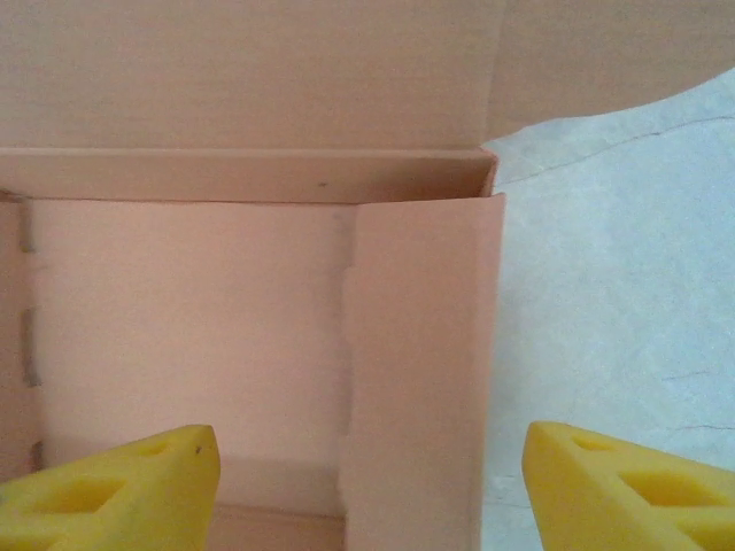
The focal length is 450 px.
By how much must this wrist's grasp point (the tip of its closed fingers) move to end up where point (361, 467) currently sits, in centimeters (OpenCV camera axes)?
(-0.2, 1.2, 1.9)

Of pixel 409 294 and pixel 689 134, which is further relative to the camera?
pixel 689 134

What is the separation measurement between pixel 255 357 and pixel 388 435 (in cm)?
5.9

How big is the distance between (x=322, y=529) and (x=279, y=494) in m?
0.02

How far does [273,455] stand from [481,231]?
4.14 inches

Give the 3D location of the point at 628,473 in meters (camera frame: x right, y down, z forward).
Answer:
(0.042, 0.031, 0.070)

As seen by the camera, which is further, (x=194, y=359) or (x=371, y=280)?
(x=194, y=359)

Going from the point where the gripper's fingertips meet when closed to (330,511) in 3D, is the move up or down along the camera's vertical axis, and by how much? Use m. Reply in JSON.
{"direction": "down", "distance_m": 0.043}

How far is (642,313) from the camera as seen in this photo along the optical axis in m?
0.13

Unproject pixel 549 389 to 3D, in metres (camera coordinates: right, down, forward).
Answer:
(0.058, 0.035, 0.138)

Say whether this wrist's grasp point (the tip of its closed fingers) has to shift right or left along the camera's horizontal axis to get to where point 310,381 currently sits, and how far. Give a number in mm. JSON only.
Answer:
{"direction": "left", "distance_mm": 18}

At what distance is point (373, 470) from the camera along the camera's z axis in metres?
0.11

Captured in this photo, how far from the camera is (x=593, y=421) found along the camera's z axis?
138mm

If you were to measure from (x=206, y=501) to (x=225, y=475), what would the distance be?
0.223 feet

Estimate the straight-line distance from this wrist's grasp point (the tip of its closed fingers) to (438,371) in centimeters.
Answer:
2.1

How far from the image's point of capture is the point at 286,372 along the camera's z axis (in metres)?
0.15

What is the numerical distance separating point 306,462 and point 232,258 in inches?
2.79

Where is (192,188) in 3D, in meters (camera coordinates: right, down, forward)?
(-0.049, -0.025, 0.129)

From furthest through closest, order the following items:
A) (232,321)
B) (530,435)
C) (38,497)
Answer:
1. (232,321)
2. (530,435)
3. (38,497)

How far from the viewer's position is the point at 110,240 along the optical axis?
0.484 ft

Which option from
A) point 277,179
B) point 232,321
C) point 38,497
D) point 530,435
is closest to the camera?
point 38,497

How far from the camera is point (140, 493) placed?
0.216ft

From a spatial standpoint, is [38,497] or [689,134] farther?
[689,134]

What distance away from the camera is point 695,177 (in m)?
0.13

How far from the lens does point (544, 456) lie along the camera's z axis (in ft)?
0.27

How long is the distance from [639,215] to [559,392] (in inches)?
2.26

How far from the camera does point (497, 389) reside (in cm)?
14.0
